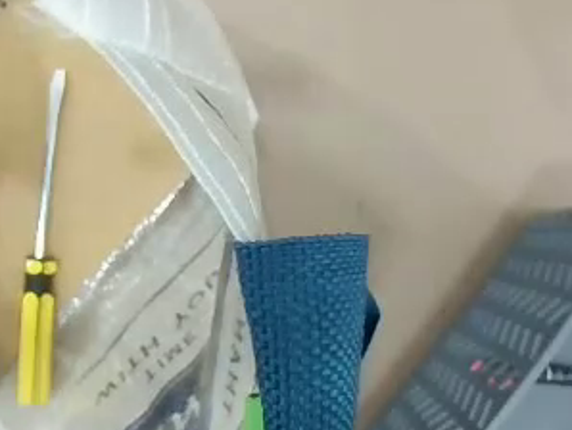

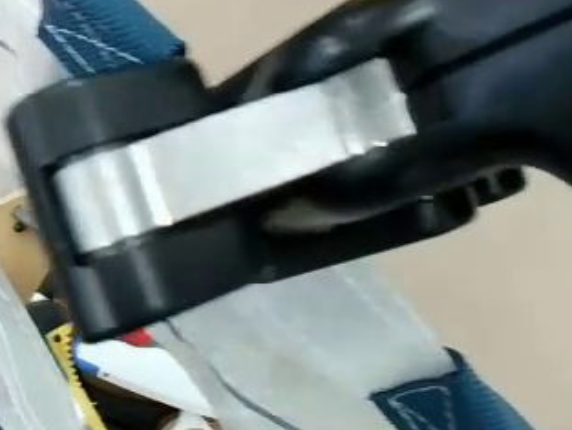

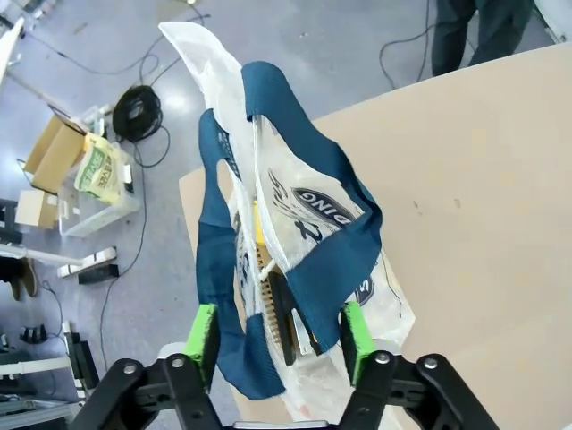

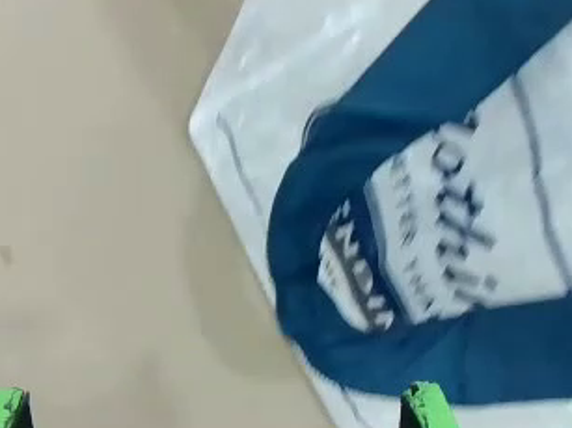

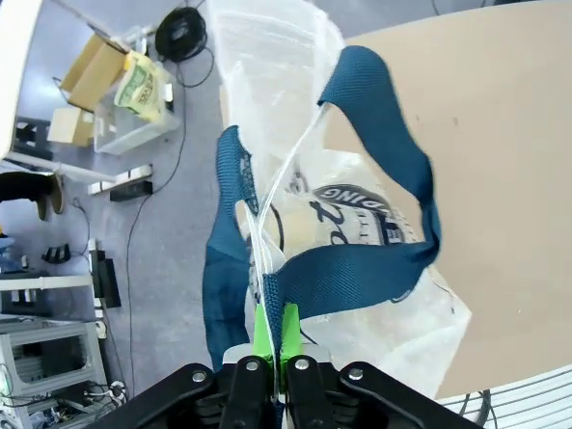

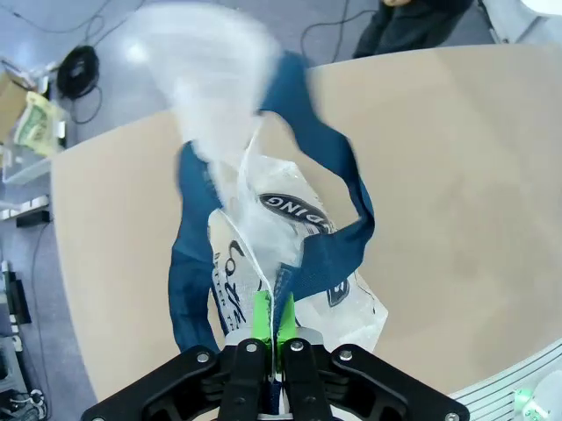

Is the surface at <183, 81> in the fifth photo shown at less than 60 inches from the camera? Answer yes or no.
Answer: No
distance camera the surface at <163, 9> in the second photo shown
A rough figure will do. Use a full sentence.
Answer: The surface at <163, 9> in the second photo shown lies at roughly 18 inches from the camera.
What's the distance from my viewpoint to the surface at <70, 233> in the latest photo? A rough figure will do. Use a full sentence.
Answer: Measured from the camera, the surface at <70, 233> in the latest photo is 20 inches away.
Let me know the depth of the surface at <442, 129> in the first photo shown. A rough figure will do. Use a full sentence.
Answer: Measured from the camera, the surface at <442, 129> in the first photo shown is 15 inches away.
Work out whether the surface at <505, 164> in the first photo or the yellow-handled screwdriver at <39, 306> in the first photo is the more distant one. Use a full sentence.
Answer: Depth comparison of the surface at <505, 164> in the first photo and the yellow-handled screwdriver at <39, 306> in the first photo: the farther is the surface at <505, 164> in the first photo.
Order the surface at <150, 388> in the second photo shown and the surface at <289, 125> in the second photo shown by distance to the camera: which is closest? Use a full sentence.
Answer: Measured from the camera, the closer of the surface at <150, 388> in the second photo shown and the surface at <289, 125> in the second photo shown is the surface at <289, 125> in the second photo shown.
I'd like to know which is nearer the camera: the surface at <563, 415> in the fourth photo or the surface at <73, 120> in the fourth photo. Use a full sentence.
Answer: Depth-wise, of the surface at <563, 415> in the fourth photo and the surface at <73, 120> in the fourth photo, the nearer is the surface at <563, 415> in the fourth photo.
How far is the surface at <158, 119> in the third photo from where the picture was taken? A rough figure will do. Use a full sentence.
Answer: The surface at <158, 119> in the third photo is at a depth of 67 inches.
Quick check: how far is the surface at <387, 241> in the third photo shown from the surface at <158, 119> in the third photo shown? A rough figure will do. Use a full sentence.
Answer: The distance from the surface at <387, 241> in the third photo shown to the surface at <158, 119> in the third photo shown is 66 inches.
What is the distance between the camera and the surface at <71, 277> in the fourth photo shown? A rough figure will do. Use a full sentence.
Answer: Measured from the camera, the surface at <71, 277> in the fourth photo shown is 16 inches away.
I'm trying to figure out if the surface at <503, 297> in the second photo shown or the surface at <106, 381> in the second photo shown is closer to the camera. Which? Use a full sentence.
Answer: Depth-wise, of the surface at <503, 297> in the second photo shown and the surface at <106, 381> in the second photo shown, the nearer is the surface at <106, 381> in the second photo shown.
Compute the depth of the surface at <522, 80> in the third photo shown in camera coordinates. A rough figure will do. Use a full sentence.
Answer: Measured from the camera, the surface at <522, 80> in the third photo shown is 15 inches away.
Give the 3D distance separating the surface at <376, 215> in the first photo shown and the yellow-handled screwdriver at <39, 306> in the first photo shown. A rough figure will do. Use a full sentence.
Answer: A straight line from the surface at <376, 215> in the first photo shown to the yellow-handled screwdriver at <39, 306> in the first photo shown would be 7 inches long.
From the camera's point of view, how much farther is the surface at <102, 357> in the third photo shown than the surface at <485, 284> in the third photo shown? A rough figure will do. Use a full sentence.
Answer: With the surface at <485, 284> in the third photo shown set to zero depth, the surface at <102, 357> in the third photo shown sits at 47 inches.
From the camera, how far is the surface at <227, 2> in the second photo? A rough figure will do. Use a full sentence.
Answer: Seen from the camera, the surface at <227, 2> in the second photo lies at a depth of 19 inches.
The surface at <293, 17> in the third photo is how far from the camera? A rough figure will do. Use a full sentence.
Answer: The depth of the surface at <293, 17> in the third photo is 64 inches.
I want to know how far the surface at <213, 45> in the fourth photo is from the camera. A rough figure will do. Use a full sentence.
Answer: The range from the camera to the surface at <213, 45> in the fourth photo is 18 inches.
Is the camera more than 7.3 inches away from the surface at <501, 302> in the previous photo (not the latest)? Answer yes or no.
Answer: Yes
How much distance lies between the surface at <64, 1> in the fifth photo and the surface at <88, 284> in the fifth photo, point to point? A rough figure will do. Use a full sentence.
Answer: The surface at <88, 284> in the fifth photo lies at a distance from the surface at <64, 1> in the fifth photo of about 71 inches.
